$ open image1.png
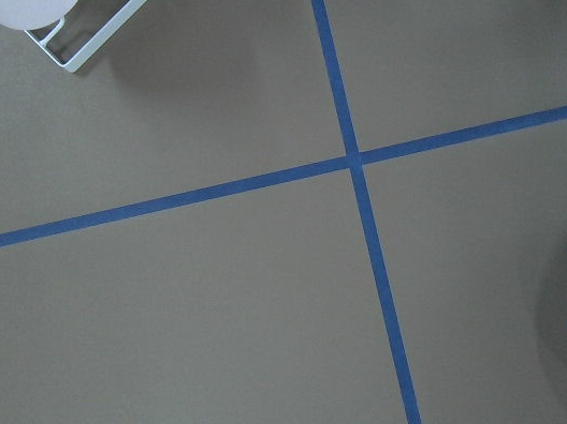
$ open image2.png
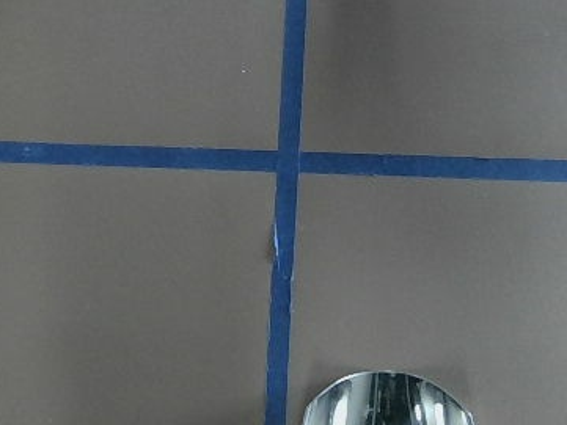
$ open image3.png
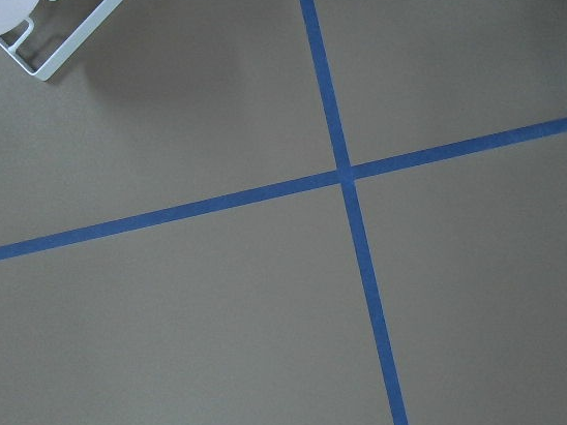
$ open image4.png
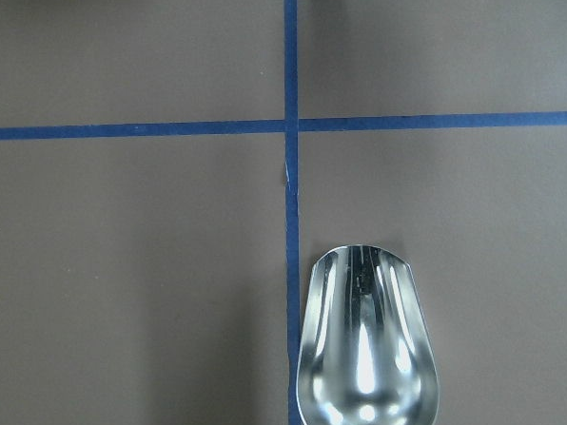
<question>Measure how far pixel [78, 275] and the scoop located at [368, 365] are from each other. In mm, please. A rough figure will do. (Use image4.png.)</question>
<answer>238 millimetres or so.</answer>
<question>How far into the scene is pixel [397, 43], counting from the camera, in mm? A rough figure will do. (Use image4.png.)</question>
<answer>Estimated at 338 millimetres.</answer>
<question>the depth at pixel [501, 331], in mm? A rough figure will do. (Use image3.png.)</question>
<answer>It's 330 millimetres away.</answer>
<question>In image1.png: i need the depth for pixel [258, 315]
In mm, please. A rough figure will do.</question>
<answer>Around 384 millimetres.</answer>
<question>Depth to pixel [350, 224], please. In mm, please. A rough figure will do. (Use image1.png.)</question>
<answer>Pixel [350, 224] sits about 380 millimetres away.</answer>
